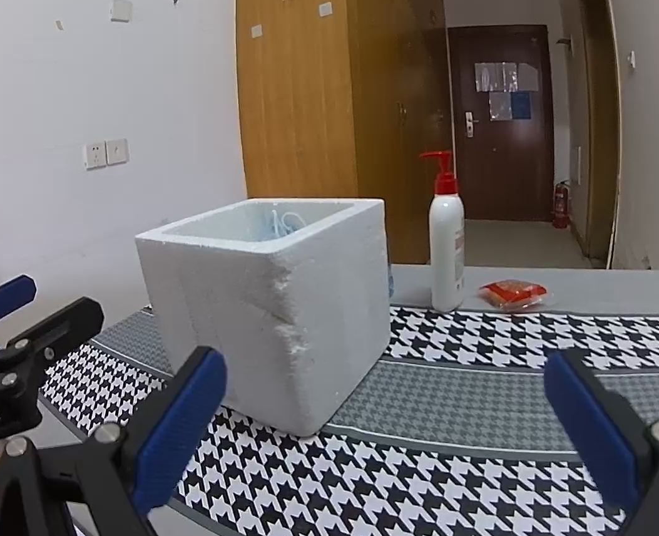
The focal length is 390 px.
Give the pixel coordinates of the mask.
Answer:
(284, 224)

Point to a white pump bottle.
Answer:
(447, 246)

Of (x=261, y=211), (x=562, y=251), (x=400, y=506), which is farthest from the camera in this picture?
(x=562, y=251)

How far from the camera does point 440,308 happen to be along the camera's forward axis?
473 millimetres

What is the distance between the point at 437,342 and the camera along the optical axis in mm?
412

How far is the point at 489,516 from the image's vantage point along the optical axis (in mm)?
194

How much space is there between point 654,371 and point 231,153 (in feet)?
5.78

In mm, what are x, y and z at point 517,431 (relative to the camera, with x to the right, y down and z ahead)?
(144, 134, 259)

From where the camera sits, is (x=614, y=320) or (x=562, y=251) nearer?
(x=614, y=320)

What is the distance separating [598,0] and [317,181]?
221.5 centimetres

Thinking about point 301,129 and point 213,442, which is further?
point 301,129

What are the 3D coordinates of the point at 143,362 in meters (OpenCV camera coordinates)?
(-0.235, 0.119, 0.429)

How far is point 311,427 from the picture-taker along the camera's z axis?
0.954 feet

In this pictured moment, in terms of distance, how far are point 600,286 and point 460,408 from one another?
0.34 m

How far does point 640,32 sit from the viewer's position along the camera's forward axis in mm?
994

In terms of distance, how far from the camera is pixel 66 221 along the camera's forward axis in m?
1.02

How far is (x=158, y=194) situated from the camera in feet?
4.47

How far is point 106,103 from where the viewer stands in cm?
108.2

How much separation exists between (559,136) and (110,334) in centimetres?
393.9

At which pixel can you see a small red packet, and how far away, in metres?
[512, 293], 0.446 metres
